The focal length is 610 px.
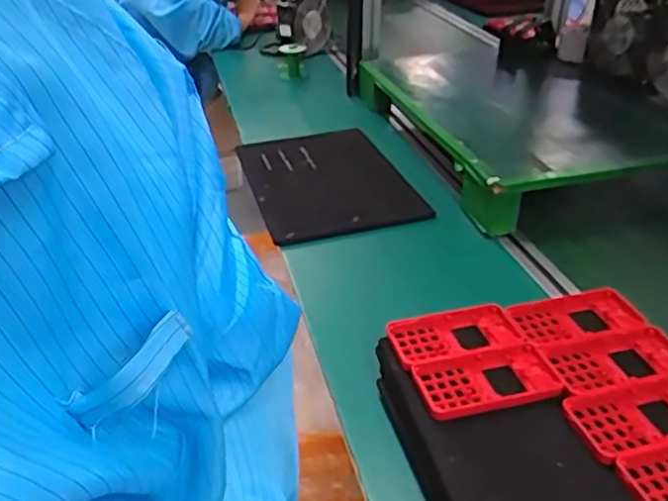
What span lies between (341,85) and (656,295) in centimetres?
80.7

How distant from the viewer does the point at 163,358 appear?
179 millimetres

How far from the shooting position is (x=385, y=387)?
62.0 cm

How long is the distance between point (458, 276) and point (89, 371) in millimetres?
709

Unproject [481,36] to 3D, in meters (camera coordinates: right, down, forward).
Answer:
(0.394, -0.577, 1.678)

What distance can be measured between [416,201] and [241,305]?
0.715 meters

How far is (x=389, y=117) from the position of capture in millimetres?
1241

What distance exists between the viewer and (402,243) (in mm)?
898

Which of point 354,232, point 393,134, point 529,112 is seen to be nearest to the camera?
point 354,232

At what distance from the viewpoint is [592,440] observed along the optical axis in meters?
0.515

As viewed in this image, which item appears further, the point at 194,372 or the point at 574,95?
the point at 574,95

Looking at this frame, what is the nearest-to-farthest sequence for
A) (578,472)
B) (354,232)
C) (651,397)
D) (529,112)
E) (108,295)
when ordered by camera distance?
(108,295) < (578,472) < (651,397) < (354,232) < (529,112)

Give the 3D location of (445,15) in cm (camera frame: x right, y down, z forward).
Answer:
(33.1, -70.2, 185.3)

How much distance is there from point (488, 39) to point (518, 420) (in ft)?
4.359

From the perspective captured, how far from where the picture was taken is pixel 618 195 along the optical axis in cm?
99.3

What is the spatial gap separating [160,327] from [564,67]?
4.172 ft

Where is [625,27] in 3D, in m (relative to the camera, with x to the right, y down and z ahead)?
(0.502, -0.386, 1.095)

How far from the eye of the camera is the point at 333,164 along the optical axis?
1.059m

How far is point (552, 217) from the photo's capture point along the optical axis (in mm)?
1108

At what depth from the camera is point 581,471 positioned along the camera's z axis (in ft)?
1.622

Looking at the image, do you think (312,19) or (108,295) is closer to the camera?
(108,295)

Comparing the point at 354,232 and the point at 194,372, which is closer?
the point at 194,372

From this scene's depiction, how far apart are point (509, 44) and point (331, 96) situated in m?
0.499
